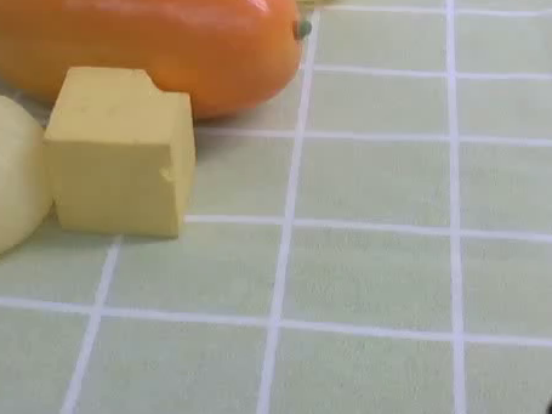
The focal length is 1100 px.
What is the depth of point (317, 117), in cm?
34.5
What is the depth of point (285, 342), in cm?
27.6
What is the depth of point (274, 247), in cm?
30.2
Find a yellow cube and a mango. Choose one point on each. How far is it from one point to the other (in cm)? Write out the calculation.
Yellow cube: at (118, 148), depth ≈ 28.7 cm
Mango: at (125, 7), depth ≈ 31.1 cm
Offset across the image ≈ 4.2 cm
Depth offset = 31.1 - 28.7 = 2.4 cm
Distance = sqrt(offset across the image^2 + depth offset^2) = sqrt(4.2^2 + 2.4^2) = 4.8 cm
